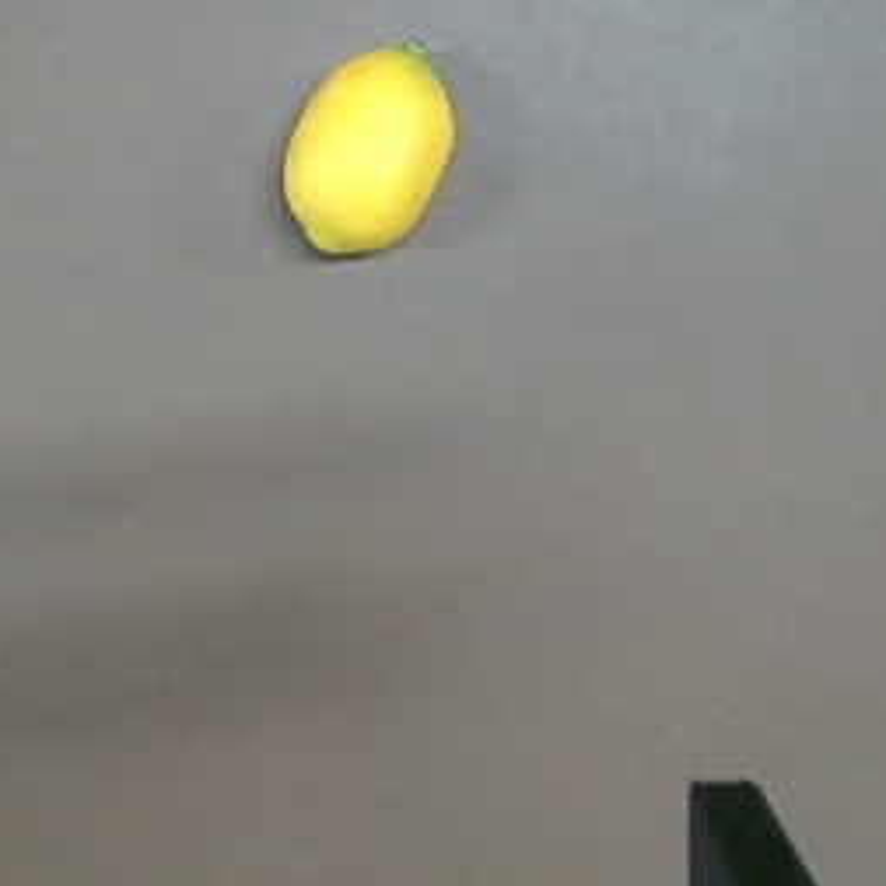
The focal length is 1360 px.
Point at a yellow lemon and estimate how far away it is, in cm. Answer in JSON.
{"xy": [369, 145], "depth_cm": 53.0}
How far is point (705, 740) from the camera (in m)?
0.606
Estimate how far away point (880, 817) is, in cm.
60.8
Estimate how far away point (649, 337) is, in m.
0.588
